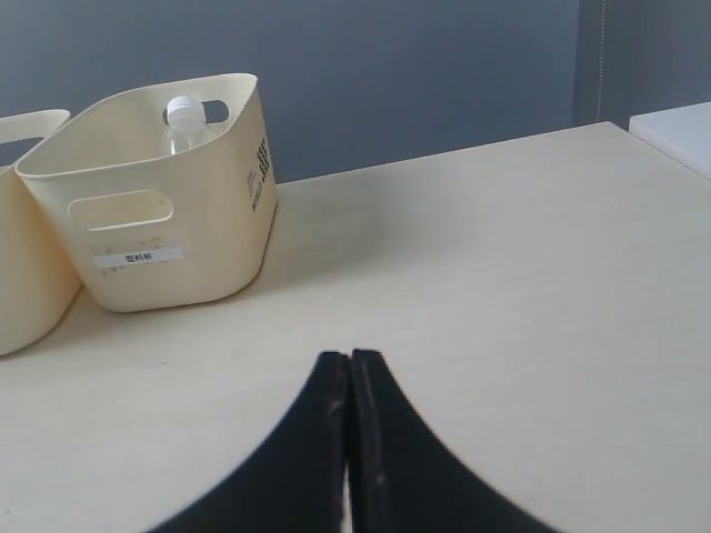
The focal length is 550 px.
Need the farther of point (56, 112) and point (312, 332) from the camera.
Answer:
point (56, 112)
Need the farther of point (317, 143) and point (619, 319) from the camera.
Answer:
point (317, 143)
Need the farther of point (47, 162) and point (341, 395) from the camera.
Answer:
point (47, 162)
